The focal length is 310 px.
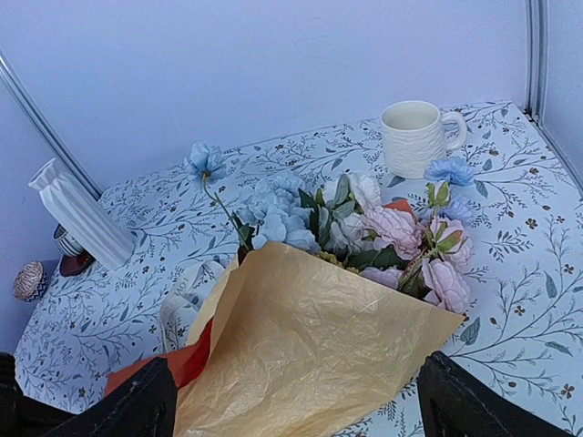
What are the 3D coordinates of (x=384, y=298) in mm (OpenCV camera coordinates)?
(76, 67, 243)

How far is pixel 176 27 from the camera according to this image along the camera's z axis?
49.3 centimetres

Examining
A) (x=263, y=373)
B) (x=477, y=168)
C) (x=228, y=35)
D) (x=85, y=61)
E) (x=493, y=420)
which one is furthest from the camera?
(x=85, y=61)

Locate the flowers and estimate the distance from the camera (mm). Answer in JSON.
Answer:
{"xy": [364, 228], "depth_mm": 326}

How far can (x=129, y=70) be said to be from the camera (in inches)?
22.25

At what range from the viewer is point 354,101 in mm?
569

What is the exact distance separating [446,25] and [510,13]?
0.129m

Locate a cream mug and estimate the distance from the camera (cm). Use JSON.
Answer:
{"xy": [418, 137], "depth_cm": 38.2}

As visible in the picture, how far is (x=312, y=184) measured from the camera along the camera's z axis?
1.662 feet

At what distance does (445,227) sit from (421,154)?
17.0 cm

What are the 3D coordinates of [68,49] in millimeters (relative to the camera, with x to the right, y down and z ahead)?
(-528, -394, 523)

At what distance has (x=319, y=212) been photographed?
1.235ft

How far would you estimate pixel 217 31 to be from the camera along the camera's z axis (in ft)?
1.624

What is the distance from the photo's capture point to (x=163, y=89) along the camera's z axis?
597 millimetres

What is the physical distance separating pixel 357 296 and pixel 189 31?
54.8cm

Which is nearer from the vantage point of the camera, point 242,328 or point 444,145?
point 242,328

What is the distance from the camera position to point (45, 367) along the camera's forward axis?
420 millimetres

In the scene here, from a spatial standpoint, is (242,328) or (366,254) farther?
(366,254)

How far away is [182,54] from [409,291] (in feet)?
1.895
